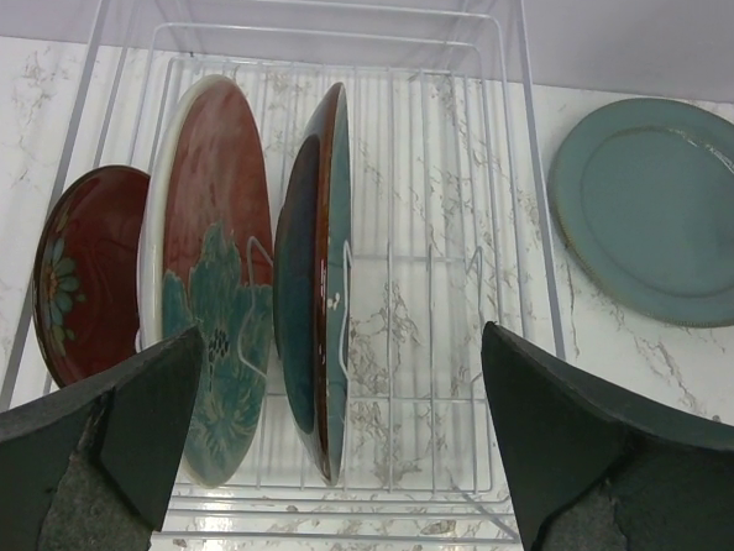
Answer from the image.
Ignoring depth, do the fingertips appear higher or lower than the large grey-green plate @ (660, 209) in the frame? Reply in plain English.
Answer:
The fingertips are lower in the frame.
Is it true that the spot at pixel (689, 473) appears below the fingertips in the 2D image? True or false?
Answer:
True.
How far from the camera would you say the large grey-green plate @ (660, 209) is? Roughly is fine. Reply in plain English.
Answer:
43cm from the camera.
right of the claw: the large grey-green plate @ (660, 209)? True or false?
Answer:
True
